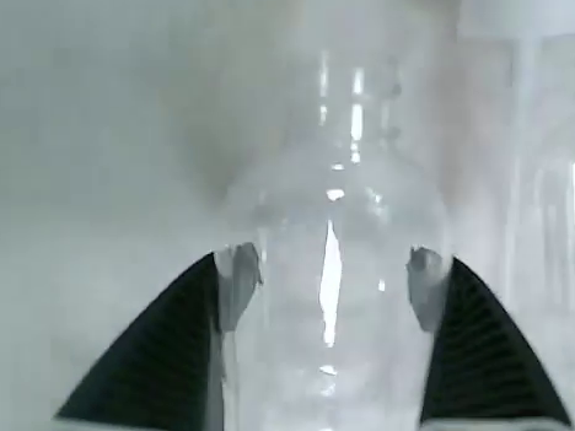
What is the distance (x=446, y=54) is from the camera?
12.6 centimetres

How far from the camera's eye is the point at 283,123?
5.32 inches

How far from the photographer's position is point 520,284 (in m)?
0.149

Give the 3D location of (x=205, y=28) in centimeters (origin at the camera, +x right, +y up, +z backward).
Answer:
(-1.8, 4.2, -12.7)

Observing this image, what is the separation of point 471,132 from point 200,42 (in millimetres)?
68

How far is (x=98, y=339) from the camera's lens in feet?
0.525

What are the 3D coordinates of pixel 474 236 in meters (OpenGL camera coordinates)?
(0.050, -0.006, -0.143)

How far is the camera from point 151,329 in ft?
0.353

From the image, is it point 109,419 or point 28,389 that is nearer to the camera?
point 109,419

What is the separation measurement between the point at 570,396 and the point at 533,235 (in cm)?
5.7

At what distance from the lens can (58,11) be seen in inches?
5.00

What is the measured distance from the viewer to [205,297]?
119 mm

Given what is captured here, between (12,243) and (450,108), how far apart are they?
0.374 feet

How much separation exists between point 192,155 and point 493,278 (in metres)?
0.087

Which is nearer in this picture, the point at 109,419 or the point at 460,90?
the point at 109,419

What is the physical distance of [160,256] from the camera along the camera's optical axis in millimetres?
147

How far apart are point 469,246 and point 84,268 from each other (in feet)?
0.331

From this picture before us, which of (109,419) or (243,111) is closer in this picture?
(109,419)

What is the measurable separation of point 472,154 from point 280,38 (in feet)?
0.179

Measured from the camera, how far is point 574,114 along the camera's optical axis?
13.0 cm

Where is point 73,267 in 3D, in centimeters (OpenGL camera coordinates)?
(-5.5, -1.3, -14.8)
